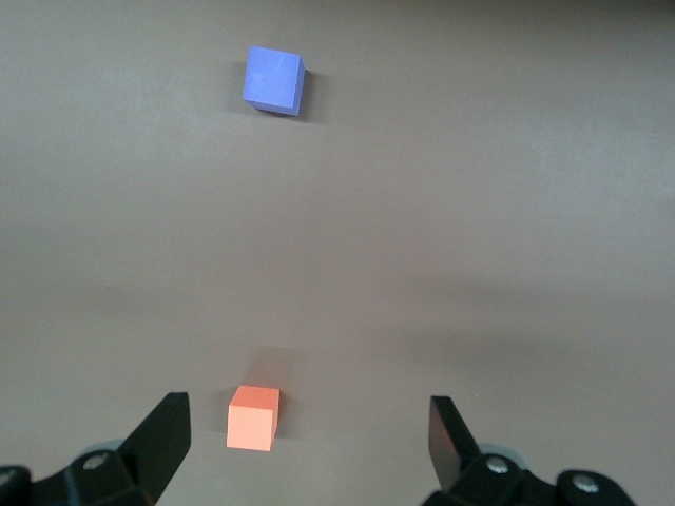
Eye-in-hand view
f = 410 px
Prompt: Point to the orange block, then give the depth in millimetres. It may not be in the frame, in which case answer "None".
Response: (252,416), 551mm

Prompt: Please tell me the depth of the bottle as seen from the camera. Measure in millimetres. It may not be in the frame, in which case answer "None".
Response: None

